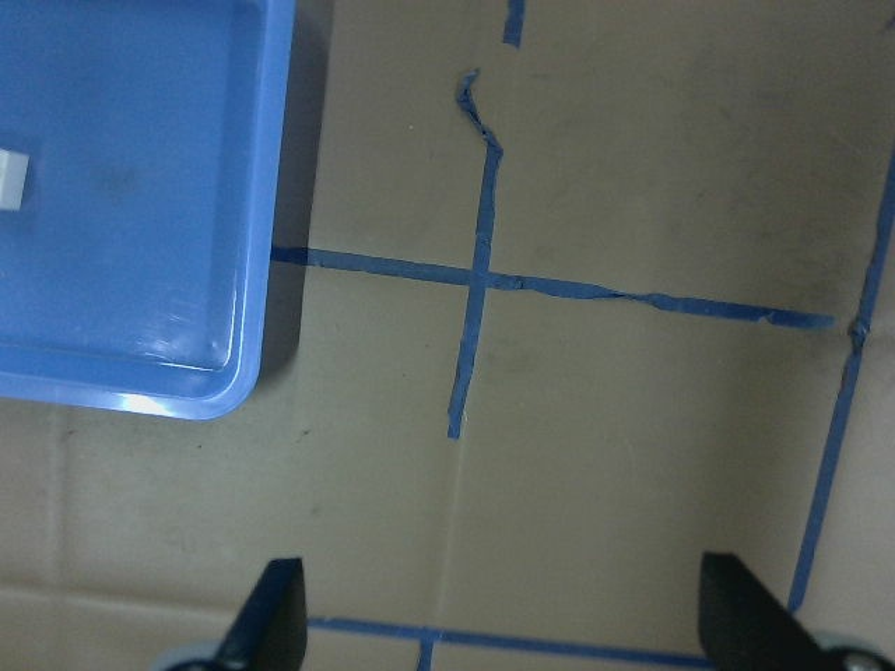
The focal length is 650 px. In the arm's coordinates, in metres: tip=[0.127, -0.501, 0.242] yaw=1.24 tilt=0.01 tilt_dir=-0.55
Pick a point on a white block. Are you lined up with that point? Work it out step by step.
White block: pixel (14, 164)
Spot straight below the gripper: (472, 389)
Gap right in the picture ~ -0.260 m
Gap up in the picture ~ 0.140 m
Picture right, in the arm's axes = (cos(yaw), sin(yaw)) = (cos(1.24), sin(1.24)) = (0.325, 0.946)
Picture up, in the arm's axes = (-sin(yaw), cos(yaw)) = (-0.946, 0.325)
Move = gap right * picture right + gap up * picture up = -0.260 * (0.325, 0.946) + 0.140 * (-0.946, 0.325) = (-0.217, -0.200) m
Goal = tip + move = (0.127, -0.501) + (-0.217, -0.200) = (-0.090, -0.701) m
Distance to move = sqrt((-0.217)**2 + (-0.200)**2) = 0.295 m
Lined up (within 0.02 m)? 0.295 >= 0.02, so no
